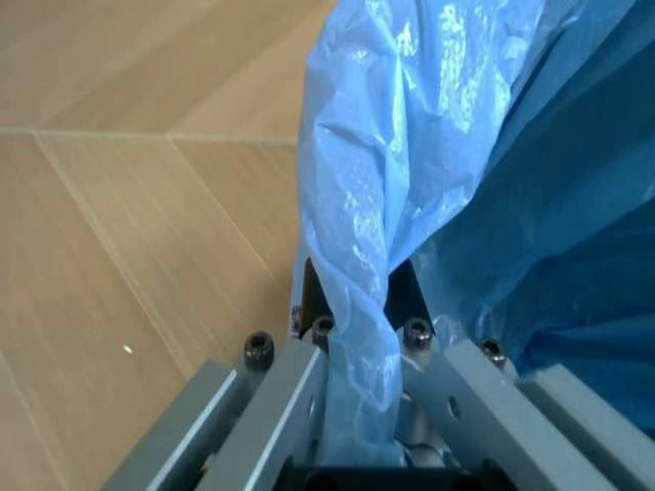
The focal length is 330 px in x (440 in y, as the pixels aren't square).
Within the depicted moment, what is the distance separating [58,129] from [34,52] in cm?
15.0

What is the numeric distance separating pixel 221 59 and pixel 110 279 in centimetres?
34.1

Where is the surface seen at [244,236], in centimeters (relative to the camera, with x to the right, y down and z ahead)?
(-11.4, -1.1, 46.9)

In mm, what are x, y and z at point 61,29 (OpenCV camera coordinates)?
(-472, -294, 590)

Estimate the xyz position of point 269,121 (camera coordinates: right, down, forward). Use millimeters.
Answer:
(-91, -157, 550)

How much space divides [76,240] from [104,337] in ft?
0.393

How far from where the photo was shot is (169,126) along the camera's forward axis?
20.88 inches

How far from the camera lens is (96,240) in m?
0.449

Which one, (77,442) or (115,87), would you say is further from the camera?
(115,87)

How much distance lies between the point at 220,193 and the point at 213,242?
0.063 m

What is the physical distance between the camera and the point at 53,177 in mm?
480

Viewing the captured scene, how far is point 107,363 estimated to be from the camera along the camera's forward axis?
394 millimetres

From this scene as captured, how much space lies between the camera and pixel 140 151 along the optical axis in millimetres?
508

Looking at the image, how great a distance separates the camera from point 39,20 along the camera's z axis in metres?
0.593

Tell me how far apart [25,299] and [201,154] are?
26.3cm

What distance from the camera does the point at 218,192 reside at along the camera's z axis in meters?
0.493

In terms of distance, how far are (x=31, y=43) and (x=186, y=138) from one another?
0.324 meters

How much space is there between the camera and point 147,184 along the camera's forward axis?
0.488 metres

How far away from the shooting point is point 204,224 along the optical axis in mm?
471

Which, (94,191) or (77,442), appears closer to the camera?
(77,442)

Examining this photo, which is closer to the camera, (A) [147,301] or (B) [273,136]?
(A) [147,301]
